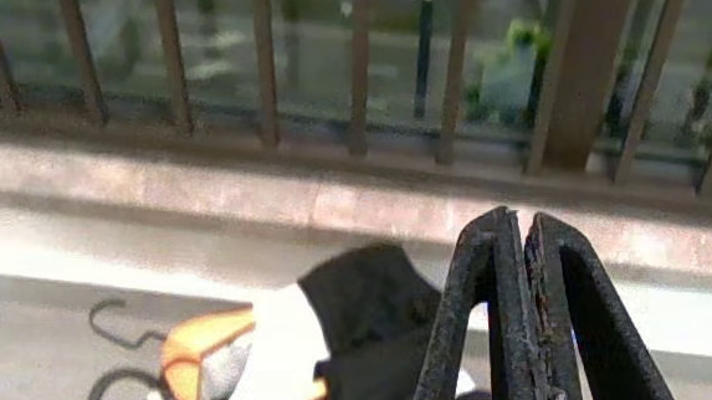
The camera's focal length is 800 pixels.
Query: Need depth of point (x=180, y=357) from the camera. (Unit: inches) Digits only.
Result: 35.5
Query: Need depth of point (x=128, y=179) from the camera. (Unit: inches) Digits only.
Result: 48.1
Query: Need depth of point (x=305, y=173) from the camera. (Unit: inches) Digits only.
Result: 47.5
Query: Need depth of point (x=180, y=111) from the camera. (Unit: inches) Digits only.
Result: 46.8
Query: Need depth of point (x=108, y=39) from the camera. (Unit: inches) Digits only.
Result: 45.9
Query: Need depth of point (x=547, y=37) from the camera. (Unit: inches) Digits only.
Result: 41.5
